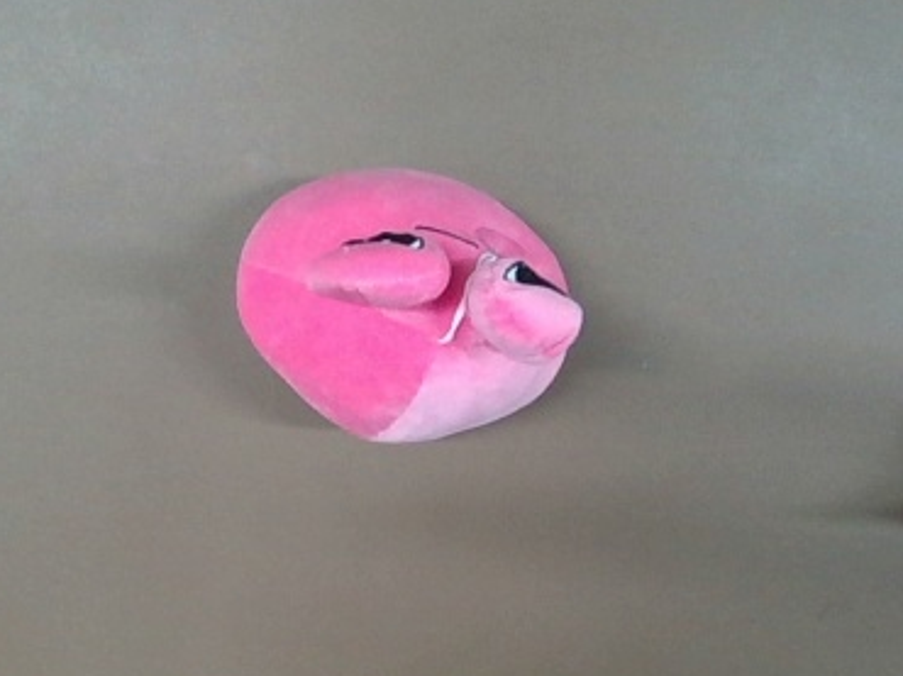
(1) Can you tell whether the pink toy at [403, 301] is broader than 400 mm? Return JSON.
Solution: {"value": false}
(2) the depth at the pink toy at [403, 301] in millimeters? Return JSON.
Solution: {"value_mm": 415}
